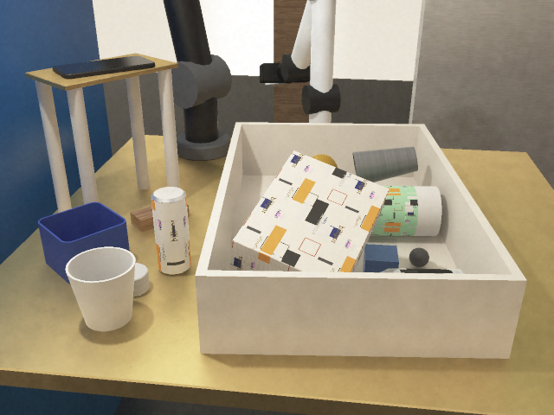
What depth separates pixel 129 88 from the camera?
1131mm

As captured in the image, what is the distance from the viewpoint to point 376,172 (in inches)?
42.95

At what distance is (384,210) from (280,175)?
0.22 meters

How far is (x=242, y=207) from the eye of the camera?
1.15 m

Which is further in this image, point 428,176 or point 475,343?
point 428,176

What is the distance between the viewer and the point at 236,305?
2.391ft

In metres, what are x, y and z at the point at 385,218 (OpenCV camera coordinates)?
(0.184, 0.018, 0.993)

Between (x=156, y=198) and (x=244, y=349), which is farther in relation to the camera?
(x=156, y=198)

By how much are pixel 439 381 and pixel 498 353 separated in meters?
0.10

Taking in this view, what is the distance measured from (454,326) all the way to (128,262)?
17.54 inches

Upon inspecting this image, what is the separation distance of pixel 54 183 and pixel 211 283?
1.660ft

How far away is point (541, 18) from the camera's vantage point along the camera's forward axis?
185.7 cm

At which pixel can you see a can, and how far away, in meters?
(171, 230), 0.891 meters

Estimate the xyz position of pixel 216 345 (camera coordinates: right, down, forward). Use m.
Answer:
(-0.078, 0.178, 0.757)

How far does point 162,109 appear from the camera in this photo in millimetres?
1079

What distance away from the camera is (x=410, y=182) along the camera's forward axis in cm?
125.5

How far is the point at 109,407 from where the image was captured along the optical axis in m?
1.67

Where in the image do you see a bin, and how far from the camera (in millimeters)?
[78, 228], 993 millimeters

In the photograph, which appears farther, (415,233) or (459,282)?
(415,233)
